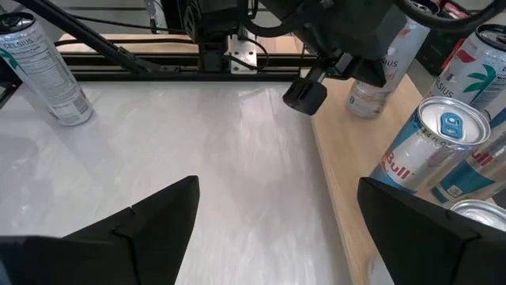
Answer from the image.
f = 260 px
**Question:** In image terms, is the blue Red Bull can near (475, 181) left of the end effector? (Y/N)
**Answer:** N.

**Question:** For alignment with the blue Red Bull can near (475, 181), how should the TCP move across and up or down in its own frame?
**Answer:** Right 21.3 cm, down 7.2 cm.

